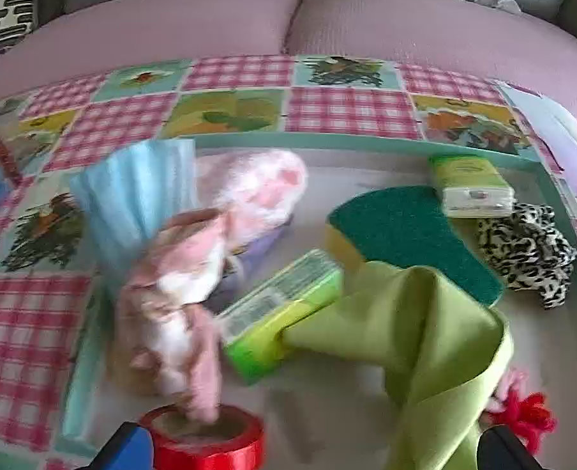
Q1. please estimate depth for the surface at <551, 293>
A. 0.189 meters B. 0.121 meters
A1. A. 0.189 meters

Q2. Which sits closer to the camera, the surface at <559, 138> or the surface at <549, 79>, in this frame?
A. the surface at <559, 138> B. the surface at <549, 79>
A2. A. the surface at <559, 138>

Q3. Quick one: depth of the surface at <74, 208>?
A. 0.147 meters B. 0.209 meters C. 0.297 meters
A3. C. 0.297 meters

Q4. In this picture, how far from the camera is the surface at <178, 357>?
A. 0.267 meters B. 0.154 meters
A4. B. 0.154 meters

